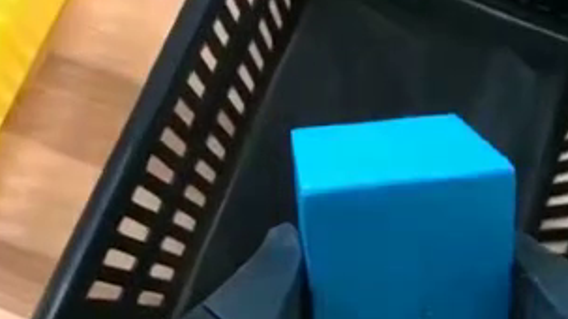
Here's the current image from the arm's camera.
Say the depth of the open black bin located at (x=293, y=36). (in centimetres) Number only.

18.3

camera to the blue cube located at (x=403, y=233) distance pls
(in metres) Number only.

0.080

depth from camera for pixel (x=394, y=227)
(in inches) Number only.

3.1

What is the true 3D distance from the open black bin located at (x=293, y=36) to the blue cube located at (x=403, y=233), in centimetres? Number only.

11.4

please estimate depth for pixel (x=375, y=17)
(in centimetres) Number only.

18.6

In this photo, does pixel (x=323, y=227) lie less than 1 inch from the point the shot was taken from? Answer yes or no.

no

